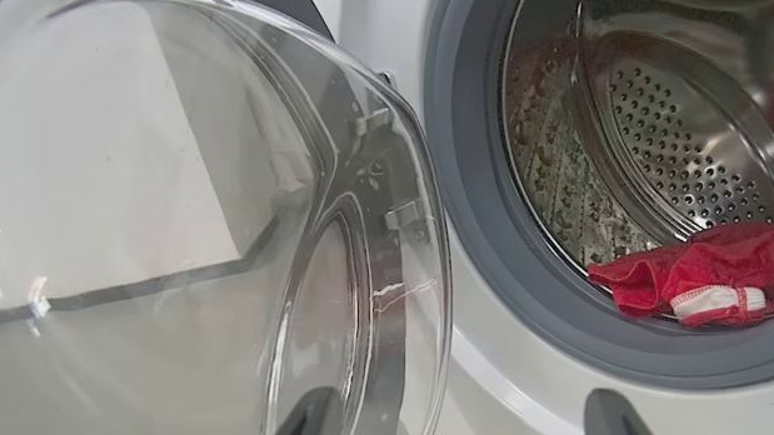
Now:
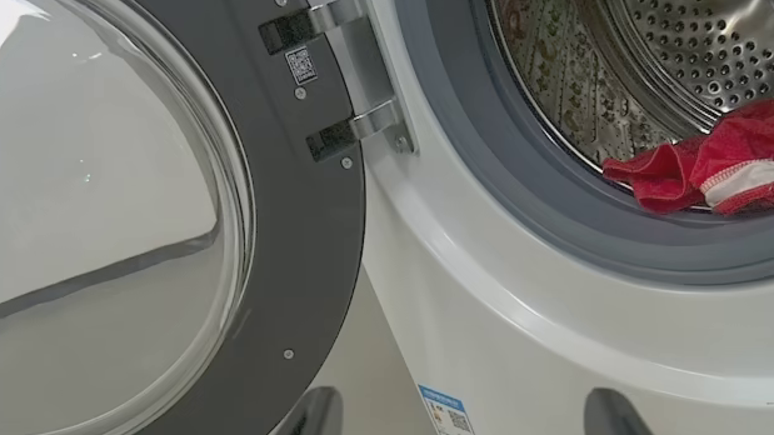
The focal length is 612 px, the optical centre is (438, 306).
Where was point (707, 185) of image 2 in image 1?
[675, 301]
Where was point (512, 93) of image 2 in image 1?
[516, 200]
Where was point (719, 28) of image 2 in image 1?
[696, 150]
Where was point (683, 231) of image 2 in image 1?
[654, 337]
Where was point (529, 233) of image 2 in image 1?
[522, 322]
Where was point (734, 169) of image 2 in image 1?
[699, 291]
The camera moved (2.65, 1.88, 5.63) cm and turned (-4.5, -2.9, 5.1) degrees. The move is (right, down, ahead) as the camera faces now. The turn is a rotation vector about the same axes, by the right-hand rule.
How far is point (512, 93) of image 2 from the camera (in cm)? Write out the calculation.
Match in image 1: (516, 200)
Lens distortion: small
Without the rotation = (516, 200) rotated by (4.5, 2.9, -5.1) degrees = (537, 141)
Disparity in y = 141 − 93 = 48 px
Pixels from centre = 141 − 306 = -165 px
Depth = (focal length × move down − pixels from centre × move ahead) ÷ disparity = (612 × 1.88 − (-165) × 5.63) ÷ 48 = (1150.56 − (-928.95)) ÷ 48 = 2079.51 ÷ 48 = 43.3 cm
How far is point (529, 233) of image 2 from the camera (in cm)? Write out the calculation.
Match in image 1: (522, 322)
Lens distortion: small
Without the rotation = (522, 322) rotated by (4.5, 2.9, -5.1) degrees = (553, 265)
Disparity in y = 265 − 233 = 32 px
Pixels from centre = 265 − 306 = -41 px
Depth = (focal length × move down − pixels from centre × move ahead) ÷ disparity = (612 × 1.88 − (-41) × 5.63) ÷ 32 = (1150.56 − (-230.83)) ÷ 32 = 1381.39 ÷ 32 = 43.2 cm
